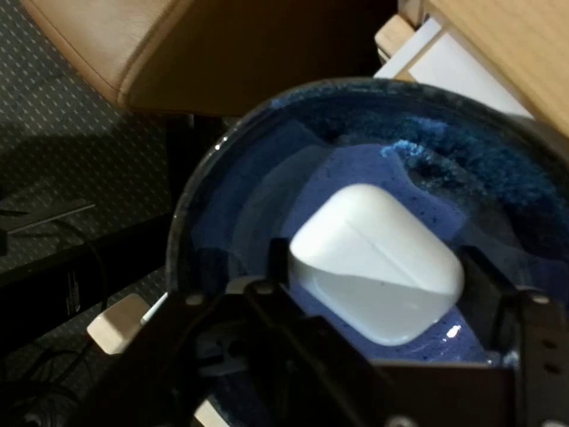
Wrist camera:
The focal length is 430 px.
**Question:** Estimate how far the point at (214, 243) lies from the point at (57, 228) in the physical scene. In centimetres, please. Roughly is fine. Number only.
**Answer:** 107

**Question:** The point at (94, 159) and the point at (328, 93): which of them is farther from the lens?
**Answer:** point at (94, 159)

**Question:** Find the real distance, not the image one, between the point at (343, 301) and the point at (328, 93). In centimetres, please. Roughly is fine. Number only.
**Answer:** 9

